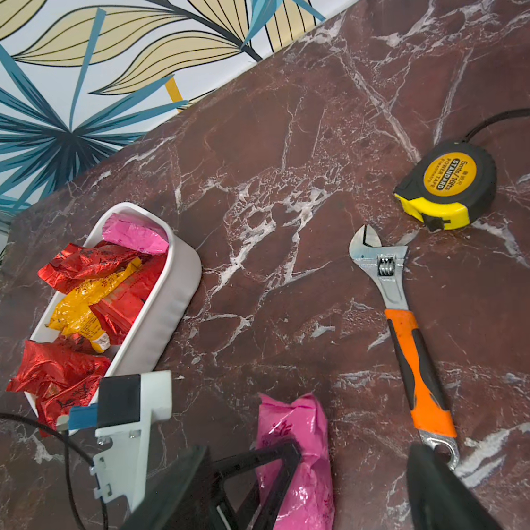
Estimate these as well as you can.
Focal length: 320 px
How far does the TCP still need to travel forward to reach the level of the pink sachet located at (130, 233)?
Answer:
24.7 cm or so.
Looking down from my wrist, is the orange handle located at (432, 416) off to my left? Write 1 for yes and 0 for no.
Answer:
0
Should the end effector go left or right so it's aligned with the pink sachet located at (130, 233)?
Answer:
Looks like left.
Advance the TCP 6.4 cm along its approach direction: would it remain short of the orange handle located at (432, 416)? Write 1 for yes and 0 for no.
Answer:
1
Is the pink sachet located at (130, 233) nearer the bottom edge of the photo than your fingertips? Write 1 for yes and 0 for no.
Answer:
0.
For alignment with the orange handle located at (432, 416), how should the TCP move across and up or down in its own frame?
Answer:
Go 9.5 cm to the right and 10.8 cm down.
